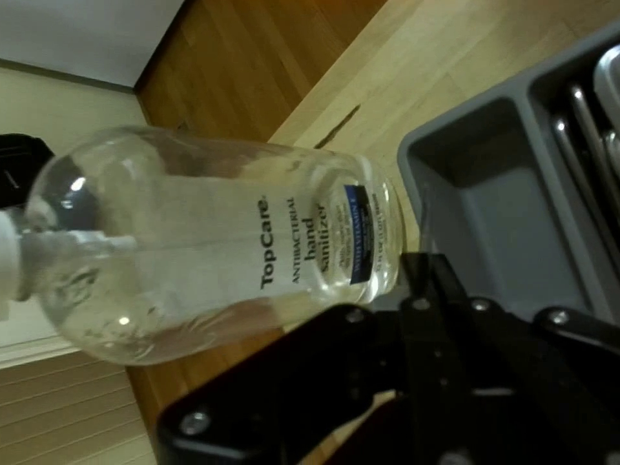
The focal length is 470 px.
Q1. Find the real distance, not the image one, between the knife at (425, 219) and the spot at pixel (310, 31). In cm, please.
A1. approx 144.1 centimeters

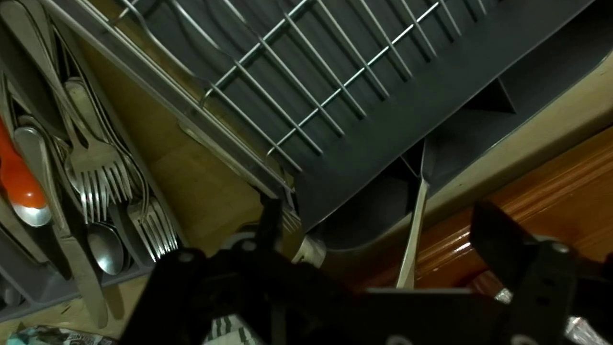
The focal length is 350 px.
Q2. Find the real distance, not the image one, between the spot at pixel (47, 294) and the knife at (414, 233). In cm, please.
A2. approx 41.8 centimeters

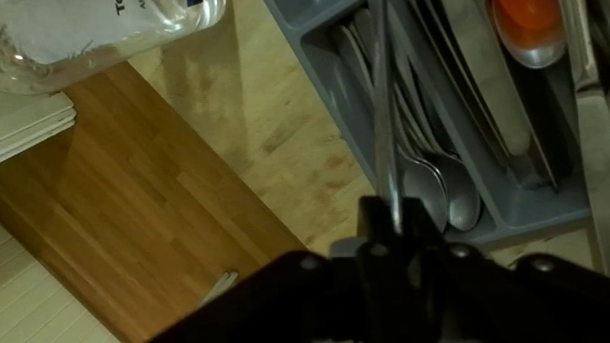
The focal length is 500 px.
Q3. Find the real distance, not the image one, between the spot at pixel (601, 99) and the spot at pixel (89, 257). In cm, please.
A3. approx 223.6 centimeters

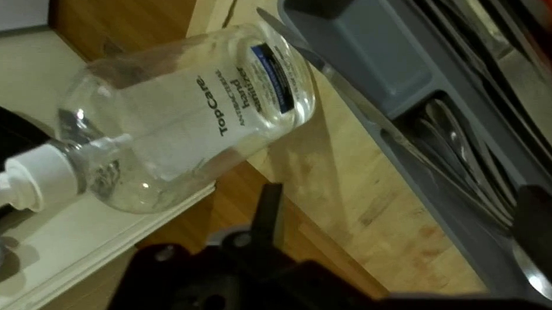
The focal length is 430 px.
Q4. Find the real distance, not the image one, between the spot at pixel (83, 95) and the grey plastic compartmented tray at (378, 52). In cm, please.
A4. approx 20.6 centimeters

